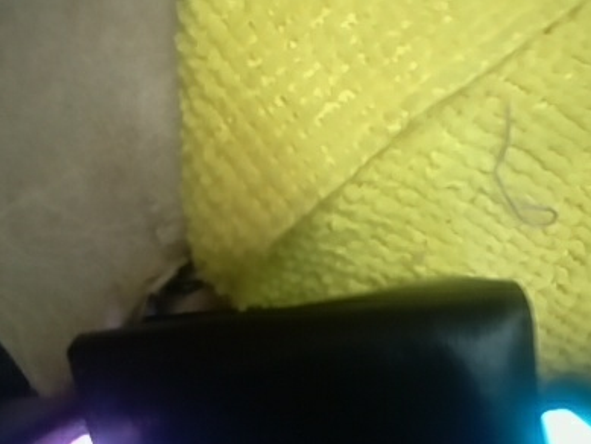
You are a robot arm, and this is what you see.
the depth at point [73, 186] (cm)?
6.3 centimetres
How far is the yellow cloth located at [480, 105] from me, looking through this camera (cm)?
5.7 centimetres
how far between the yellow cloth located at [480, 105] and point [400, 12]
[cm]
1.4 centimetres
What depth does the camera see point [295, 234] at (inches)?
2.4 inches
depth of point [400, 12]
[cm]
5.6 centimetres
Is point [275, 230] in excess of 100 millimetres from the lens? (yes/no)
no
